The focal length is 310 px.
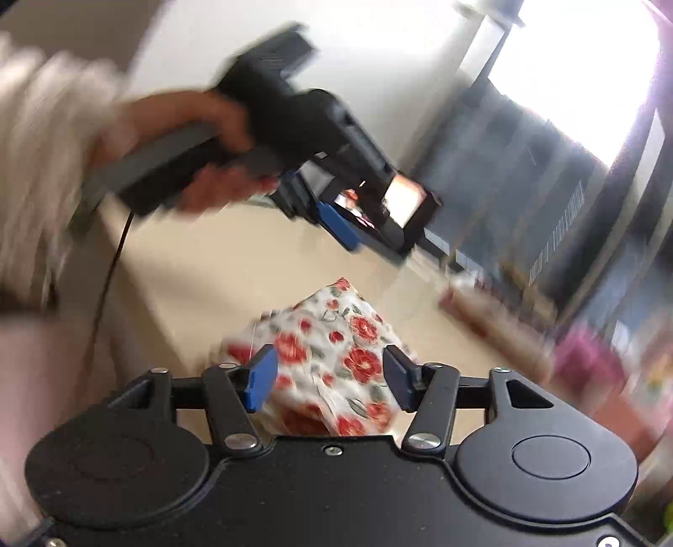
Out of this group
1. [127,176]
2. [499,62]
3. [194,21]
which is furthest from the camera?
[499,62]

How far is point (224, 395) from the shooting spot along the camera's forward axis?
0.074 meters

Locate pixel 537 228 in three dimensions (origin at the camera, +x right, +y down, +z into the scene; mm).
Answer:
(619, -138, 791)

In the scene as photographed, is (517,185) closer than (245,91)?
No

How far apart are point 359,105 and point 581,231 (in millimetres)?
749

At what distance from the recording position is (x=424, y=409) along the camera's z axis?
0.068 m

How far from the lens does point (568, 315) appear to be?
70.7 centimetres

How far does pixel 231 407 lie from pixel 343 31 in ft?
2.484

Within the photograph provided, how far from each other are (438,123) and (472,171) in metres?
0.206

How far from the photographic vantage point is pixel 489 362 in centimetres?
44.5

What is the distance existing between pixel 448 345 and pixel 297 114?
14.37 inches

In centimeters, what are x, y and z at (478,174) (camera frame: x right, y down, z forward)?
(45.8, -31.1, 87.3)

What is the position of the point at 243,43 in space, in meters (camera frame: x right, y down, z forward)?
(-0.161, -0.415, 0.435)

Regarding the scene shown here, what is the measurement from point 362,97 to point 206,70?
1.517 feet

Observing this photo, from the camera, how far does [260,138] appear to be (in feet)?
0.629

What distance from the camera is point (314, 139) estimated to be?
0.194 m

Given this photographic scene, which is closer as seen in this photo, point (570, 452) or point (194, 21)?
point (570, 452)

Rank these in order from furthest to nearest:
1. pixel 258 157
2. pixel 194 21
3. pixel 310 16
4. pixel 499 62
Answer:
pixel 499 62 > pixel 310 16 > pixel 194 21 > pixel 258 157

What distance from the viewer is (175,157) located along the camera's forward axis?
16.0cm

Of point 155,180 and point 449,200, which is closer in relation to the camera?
point 155,180

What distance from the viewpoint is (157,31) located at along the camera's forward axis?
31.3 cm

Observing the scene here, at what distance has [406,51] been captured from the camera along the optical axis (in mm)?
728

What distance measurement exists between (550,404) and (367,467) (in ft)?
0.168
